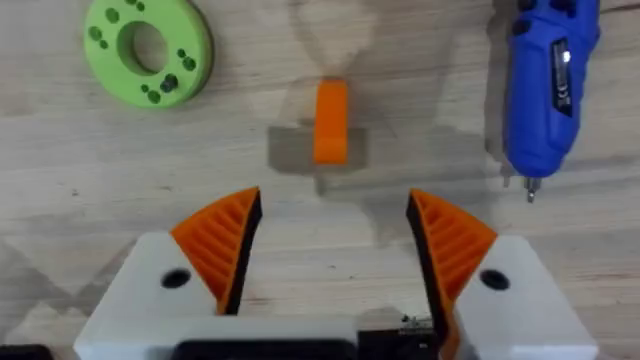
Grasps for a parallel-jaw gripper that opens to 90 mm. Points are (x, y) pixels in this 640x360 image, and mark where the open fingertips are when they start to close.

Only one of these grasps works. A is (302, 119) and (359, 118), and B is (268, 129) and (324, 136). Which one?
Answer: A

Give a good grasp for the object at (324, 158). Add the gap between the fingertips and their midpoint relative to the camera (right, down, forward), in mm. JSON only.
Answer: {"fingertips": [[300, 119], [361, 118]], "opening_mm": 40, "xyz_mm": [4, -36, 238]}

